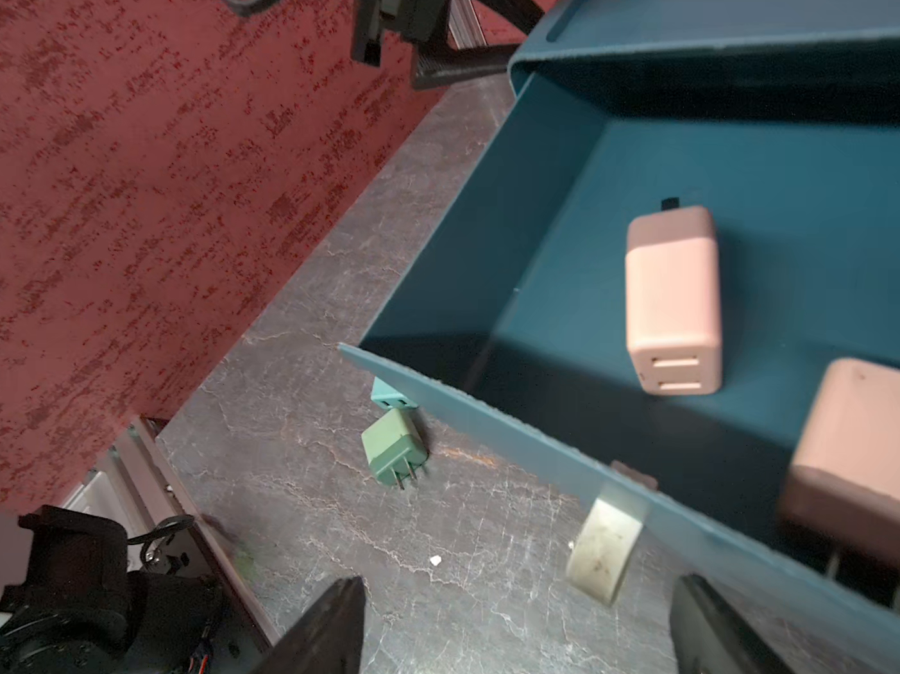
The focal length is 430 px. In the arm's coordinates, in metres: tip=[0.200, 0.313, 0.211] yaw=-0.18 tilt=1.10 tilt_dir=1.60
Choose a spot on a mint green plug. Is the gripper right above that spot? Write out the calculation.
Mint green plug: pixel (392, 446)
Where the gripper would land: (644, 647)
Gap right in the picture ≈ -0.172 m
Gap up in the picture ≈ 0.128 m
Picture right, in the arm's axes = (cos(yaw), sin(yaw)) = (cos(-0.18), sin(-0.18)) = (0.984, -0.179)
Picture up, in the arm's axes = (-sin(yaw), cos(yaw)) = (0.179, 0.984)
Move = gap right × picture right + gap up × picture up = -0.172 × (0.984, -0.179) + 0.128 × (0.179, 0.984) = (-0.146, 0.157) m
Goal = tip + move = (0.200, 0.313) + (-0.146, 0.157) = (0.054, 0.470) m
Length of the move = √((-0.146)² + 0.157²) = 0.214 m
Lined up (within 0.02 m)? 0.214 ≥ 0.02, so no
